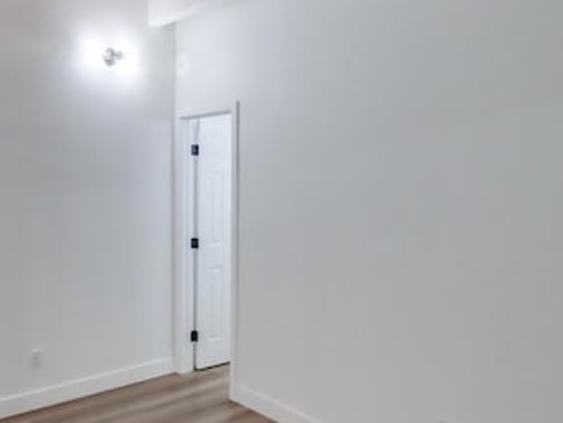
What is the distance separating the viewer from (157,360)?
14.2 ft

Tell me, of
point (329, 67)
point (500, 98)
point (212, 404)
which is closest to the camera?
point (500, 98)

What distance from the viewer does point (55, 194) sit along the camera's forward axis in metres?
3.67

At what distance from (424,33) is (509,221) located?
936 millimetres

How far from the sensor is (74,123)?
374 centimetres

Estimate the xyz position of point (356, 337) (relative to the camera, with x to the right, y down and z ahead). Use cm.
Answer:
(38, 66, 321)

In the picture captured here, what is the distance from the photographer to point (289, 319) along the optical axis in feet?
11.7

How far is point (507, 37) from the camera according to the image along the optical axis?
2582mm

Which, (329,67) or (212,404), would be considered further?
(212,404)

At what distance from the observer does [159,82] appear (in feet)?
13.8

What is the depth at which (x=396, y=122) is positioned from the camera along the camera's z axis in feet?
9.82

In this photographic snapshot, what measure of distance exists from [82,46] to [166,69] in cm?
67

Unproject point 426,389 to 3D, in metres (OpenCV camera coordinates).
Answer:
(0.66, 0.83, 2.91)

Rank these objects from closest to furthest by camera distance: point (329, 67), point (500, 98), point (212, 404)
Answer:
1. point (500, 98)
2. point (329, 67)
3. point (212, 404)

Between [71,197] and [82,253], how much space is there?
1.27ft

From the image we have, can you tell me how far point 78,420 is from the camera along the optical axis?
11.6ft

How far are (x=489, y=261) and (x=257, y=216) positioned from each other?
1.50m

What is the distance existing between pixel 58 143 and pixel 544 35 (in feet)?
8.97

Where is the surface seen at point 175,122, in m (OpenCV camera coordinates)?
(-0.79, -0.66, 4.29)

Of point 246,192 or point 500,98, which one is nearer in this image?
point 500,98

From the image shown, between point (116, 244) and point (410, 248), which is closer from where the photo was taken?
point (410, 248)

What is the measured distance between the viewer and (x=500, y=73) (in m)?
2.61

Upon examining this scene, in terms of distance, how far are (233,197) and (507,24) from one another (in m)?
1.92
